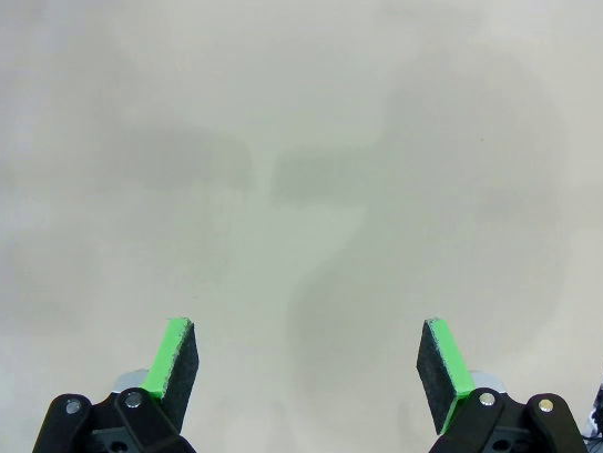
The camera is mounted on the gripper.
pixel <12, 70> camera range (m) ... 0.271
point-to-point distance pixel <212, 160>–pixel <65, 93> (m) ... 0.142
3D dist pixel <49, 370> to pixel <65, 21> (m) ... 0.304
